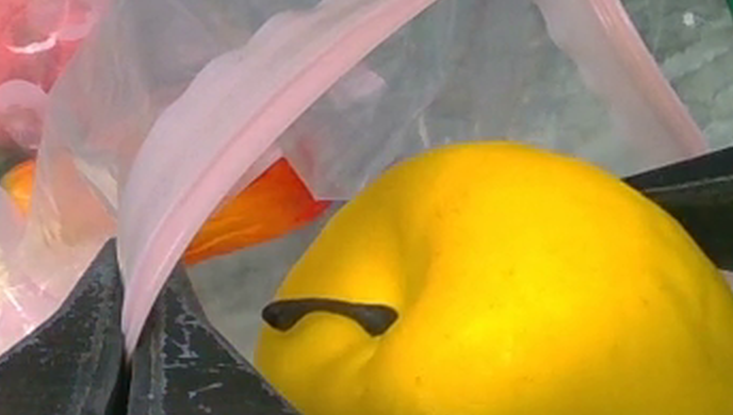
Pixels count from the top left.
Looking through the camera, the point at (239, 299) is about 37.3 cm away.
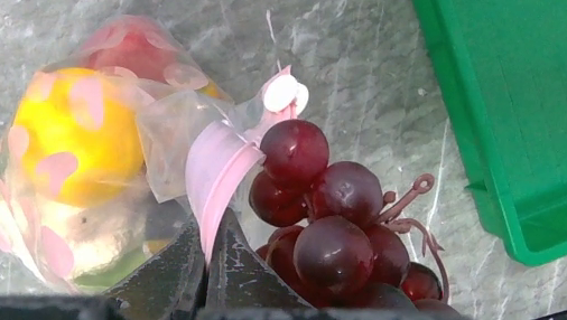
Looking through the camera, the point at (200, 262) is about 9.7 cm away.
